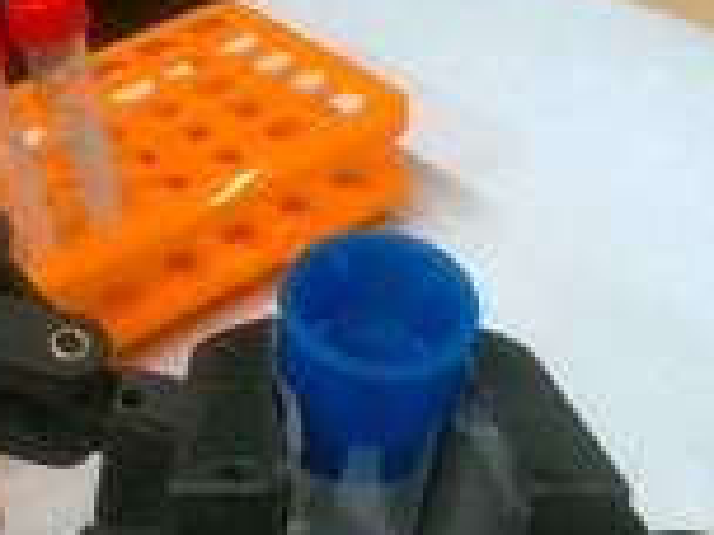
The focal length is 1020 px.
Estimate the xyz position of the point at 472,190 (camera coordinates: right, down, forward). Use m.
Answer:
(0.041, -0.027, 0.381)

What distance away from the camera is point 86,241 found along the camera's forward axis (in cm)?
30.0

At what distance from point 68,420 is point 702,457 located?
19.8 centimetres

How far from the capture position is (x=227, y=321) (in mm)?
339

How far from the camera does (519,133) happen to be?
1.334ft

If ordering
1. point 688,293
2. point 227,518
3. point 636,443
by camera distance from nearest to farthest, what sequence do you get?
point 227,518
point 636,443
point 688,293

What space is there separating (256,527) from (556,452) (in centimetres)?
2.2

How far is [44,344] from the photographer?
4.72 inches

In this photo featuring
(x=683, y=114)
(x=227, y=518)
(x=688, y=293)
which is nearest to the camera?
(x=227, y=518)

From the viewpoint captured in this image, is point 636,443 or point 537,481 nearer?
point 537,481

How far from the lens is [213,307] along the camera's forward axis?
0.34 metres

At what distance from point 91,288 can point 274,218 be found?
7.4cm

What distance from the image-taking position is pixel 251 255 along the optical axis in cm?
33.3

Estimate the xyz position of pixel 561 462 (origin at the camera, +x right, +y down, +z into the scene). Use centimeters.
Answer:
(1.4, 1.4, 7.4)

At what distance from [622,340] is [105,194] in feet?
0.52

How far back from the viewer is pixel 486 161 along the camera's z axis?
39.4cm

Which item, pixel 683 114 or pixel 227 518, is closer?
pixel 227 518

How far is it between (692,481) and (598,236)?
0.10 meters

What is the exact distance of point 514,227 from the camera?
36.0 centimetres

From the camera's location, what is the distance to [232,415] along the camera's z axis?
8.1 cm

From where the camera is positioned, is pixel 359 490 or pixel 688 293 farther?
pixel 688 293

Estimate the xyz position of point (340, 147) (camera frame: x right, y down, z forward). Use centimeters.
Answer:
(-0.6, -3.7, 33.0)
